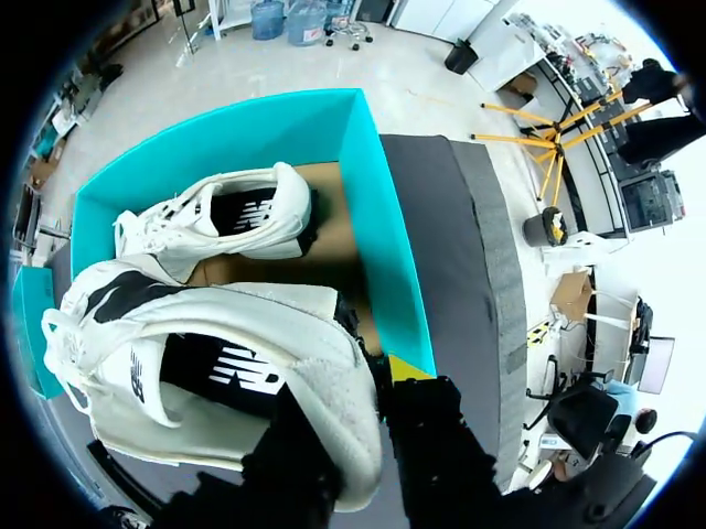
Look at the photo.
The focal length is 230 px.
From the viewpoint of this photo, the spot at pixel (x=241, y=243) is 0.186 m away.
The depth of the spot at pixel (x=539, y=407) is 1.405 m.
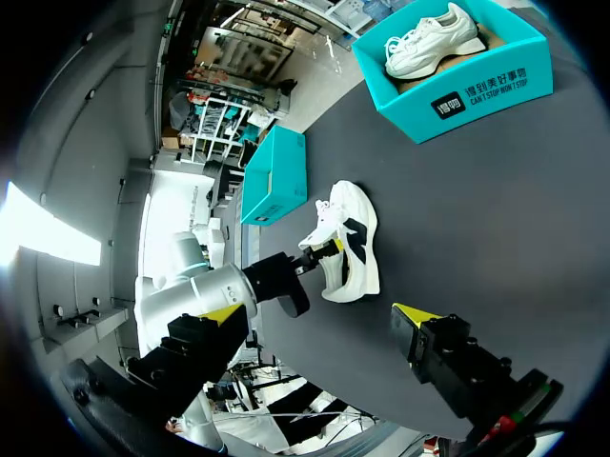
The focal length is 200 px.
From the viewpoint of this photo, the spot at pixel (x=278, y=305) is 0.812 m away.
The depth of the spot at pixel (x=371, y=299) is 0.434 m.
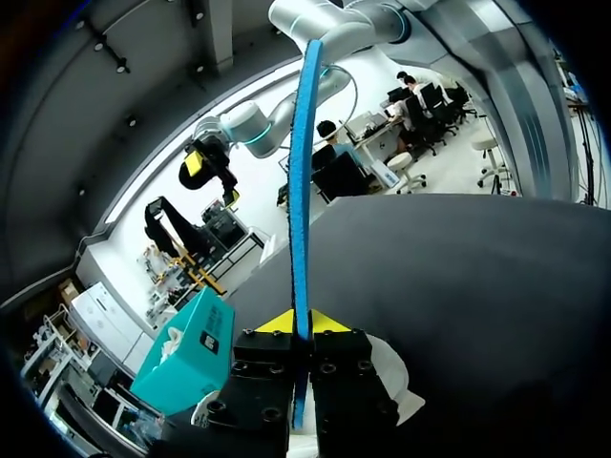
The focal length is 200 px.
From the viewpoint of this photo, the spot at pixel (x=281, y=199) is 2.757 m away.
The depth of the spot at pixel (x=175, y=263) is 2.771 m.
